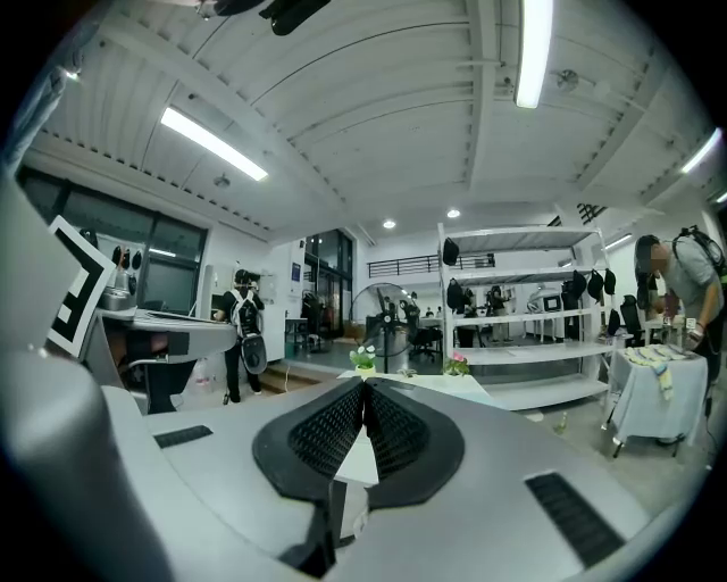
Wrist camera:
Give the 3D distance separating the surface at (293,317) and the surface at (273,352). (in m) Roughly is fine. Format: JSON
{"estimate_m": 1.2}
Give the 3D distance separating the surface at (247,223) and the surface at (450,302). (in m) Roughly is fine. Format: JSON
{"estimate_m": 3.6}
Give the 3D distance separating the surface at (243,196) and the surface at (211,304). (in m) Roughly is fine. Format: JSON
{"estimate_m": 1.7}
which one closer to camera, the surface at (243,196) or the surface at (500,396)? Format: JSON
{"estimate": "surface at (500,396)"}
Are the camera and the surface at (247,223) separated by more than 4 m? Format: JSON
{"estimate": false}
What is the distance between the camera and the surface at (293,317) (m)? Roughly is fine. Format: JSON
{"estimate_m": 3.9}
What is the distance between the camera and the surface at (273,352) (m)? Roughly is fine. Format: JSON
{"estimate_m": 2.8}
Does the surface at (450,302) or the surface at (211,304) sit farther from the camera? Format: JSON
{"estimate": "surface at (211,304)"}
